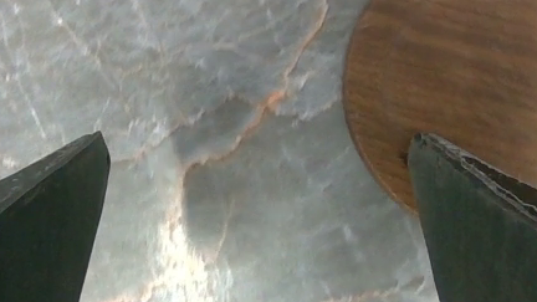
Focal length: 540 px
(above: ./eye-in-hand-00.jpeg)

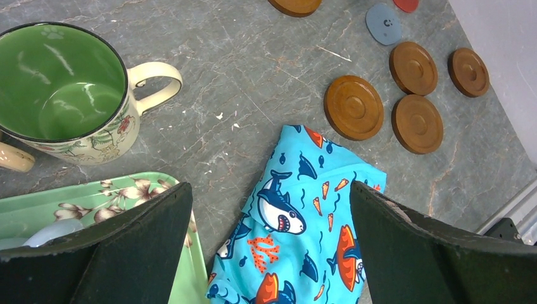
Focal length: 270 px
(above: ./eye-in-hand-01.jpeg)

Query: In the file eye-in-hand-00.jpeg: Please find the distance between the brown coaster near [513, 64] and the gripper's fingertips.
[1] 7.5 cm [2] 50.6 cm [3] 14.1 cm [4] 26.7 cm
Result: 1
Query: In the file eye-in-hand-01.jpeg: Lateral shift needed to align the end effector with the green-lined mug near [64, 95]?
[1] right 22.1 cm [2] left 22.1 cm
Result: 2
